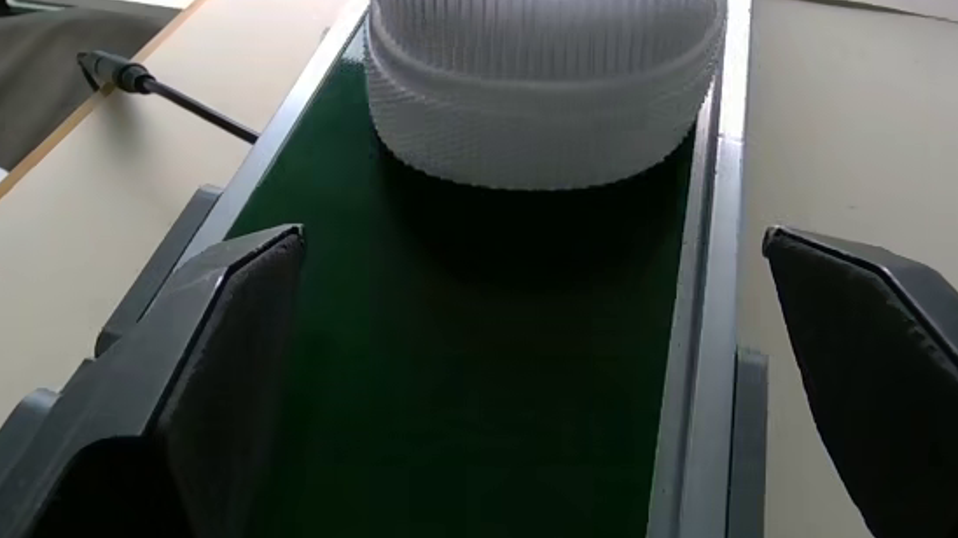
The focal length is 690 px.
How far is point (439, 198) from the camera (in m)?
0.137
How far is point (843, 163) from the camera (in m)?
0.215
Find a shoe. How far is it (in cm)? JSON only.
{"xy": [544, 14], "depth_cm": 10.8}
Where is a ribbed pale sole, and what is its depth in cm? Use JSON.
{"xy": [509, 84], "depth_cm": 11.3}
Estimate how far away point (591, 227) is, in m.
0.133
